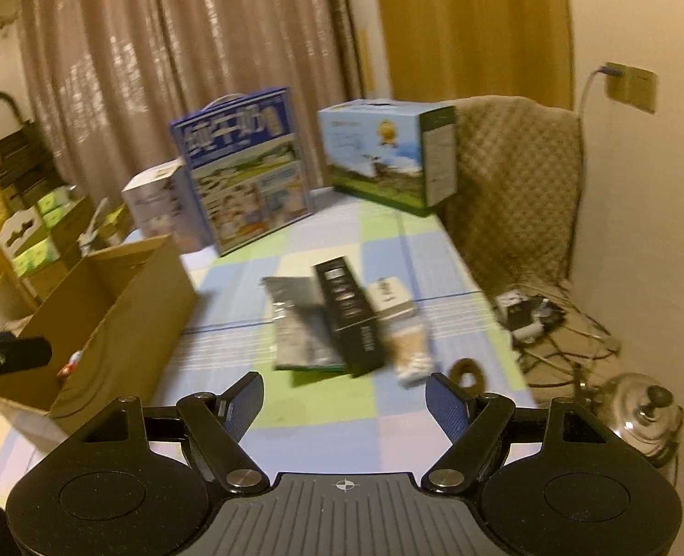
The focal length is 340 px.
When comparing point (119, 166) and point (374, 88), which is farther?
point (119, 166)

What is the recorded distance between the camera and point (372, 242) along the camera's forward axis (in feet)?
1.990

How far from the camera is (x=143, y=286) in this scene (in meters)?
0.408

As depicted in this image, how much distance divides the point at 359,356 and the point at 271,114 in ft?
1.543

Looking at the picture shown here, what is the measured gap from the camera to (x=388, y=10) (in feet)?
1.946

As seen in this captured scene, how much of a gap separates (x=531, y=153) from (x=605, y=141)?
20.5 cm

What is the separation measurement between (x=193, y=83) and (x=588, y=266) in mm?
1746

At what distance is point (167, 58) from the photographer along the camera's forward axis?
4.038 feet

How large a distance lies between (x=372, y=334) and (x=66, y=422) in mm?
340

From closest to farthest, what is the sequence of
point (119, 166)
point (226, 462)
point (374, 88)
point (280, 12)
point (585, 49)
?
point (226, 462), point (585, 49), point (374, 88), point (280, 12), point (119, 166)

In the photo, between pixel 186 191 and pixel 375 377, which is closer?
pixel 375 377

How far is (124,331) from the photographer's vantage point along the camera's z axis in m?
0.359

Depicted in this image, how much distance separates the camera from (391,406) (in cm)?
34.2

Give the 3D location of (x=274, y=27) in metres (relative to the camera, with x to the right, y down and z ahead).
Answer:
(-0.300, -1.124, 1.226)

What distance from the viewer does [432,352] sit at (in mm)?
392

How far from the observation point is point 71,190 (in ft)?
4.103

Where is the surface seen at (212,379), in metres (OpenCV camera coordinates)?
(-0.169, 0.130, 0.411)

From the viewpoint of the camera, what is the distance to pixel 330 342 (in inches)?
16.07

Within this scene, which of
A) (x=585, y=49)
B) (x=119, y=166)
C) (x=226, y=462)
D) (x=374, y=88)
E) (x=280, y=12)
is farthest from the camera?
(x=119, y=166)

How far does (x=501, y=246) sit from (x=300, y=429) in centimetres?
74.0

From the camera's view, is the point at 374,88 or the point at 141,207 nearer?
the point at 141,207

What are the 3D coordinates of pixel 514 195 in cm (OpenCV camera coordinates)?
(43.6, -21.4, 78.2)

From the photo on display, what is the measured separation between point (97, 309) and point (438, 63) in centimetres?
88.4
